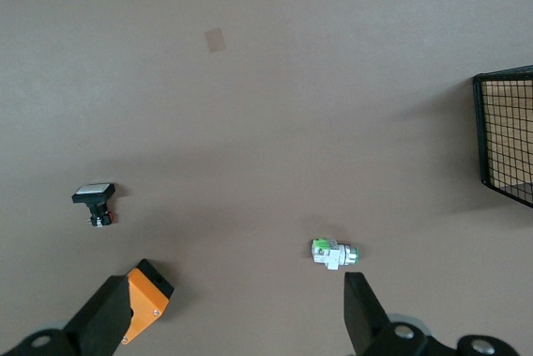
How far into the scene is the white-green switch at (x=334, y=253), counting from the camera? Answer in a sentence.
The estimated depth of the white-green switch at (x=334, y=253) from the camera is 50.5 centimetres.
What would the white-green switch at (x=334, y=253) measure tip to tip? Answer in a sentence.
The longest measurement of the white-green switch at (x=334, y=253) is around 6.7 centimetres.
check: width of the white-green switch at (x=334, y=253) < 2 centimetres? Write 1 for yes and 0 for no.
0
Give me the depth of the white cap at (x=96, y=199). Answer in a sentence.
From the lens, the white cap at (x=96, y=199) is about 50.9 centimetres away.
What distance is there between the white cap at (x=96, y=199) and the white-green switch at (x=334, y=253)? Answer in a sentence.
The white-green switch at (x=334, y=253) lies at a distance from the white cap at (x=96, y=199) of about 34.2 centimetres.
